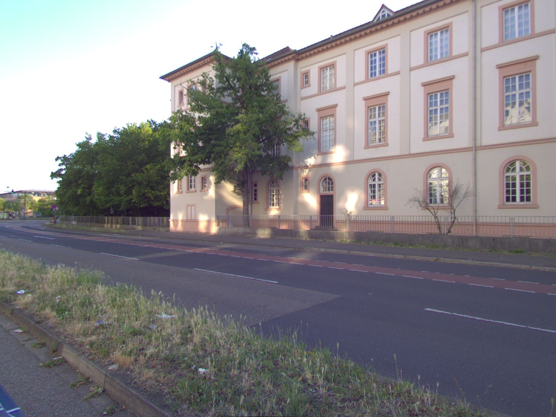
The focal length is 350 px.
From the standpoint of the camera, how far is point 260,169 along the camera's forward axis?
2734 centimetres

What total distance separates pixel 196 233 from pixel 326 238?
1144 centimetres

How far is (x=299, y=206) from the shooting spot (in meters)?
25.4

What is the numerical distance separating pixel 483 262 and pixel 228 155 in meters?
14.6

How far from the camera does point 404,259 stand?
1269 cm

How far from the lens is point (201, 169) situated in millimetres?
26111

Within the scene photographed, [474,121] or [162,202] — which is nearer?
[474,121]

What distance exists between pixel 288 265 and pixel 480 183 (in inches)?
505

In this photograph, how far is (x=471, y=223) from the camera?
18.3m

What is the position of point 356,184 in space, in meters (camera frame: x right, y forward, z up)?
(4.96, 22.50, 1.51)

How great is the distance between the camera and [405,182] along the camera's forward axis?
2054cm

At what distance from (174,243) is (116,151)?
20796 millimetres

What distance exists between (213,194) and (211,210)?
1169 millimetres

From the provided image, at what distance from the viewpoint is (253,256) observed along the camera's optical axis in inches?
519

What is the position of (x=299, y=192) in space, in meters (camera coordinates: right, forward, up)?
(1.54, 25.36, 1.16)

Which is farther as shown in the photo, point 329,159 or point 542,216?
point 329,159

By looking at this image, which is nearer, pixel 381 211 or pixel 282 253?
pixel 282 253

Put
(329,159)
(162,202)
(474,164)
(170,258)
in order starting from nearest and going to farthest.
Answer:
(170,258), (474,164), (329,159), (162,202)

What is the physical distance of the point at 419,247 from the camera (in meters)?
15.7

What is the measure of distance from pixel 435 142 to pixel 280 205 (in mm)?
11055

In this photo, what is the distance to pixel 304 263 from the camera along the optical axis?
36.6 feet

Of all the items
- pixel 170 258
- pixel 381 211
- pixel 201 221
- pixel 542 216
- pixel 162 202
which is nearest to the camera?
pixel 170 258

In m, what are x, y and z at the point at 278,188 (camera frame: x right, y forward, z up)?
(0.02, 26.06, 1.49)
